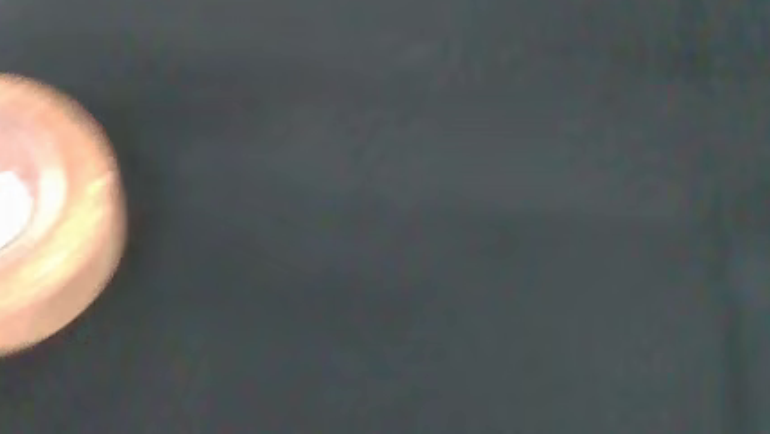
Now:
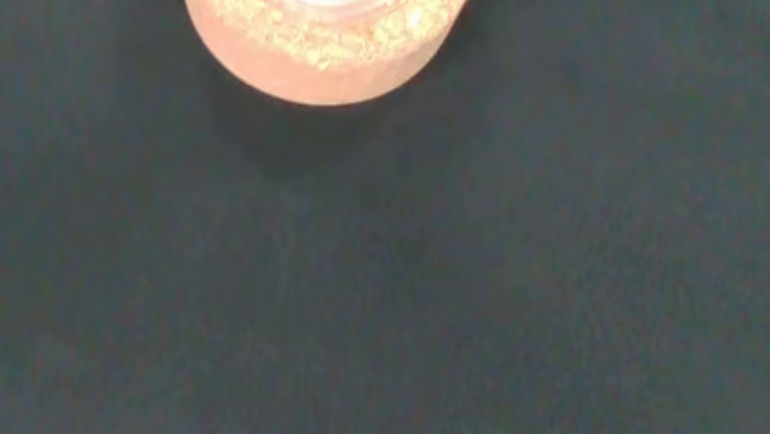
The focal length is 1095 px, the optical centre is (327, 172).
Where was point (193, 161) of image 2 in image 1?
out of view
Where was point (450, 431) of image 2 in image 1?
out of view
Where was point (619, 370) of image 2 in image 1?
out of view
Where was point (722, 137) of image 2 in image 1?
[375, 317]
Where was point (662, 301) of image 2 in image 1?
out of view
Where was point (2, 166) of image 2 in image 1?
out of view
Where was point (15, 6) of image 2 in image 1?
out of view
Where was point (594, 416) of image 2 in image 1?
out of view
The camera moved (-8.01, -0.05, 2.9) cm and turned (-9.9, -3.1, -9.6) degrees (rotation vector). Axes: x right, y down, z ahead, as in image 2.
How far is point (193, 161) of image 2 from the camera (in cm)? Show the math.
In image 1: out of view, so can't triangulate
Depth ~ 29.1 cm
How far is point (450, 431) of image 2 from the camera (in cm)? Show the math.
In image 1: out of view, so can't triangulate
Depth ~ 27.9 cm
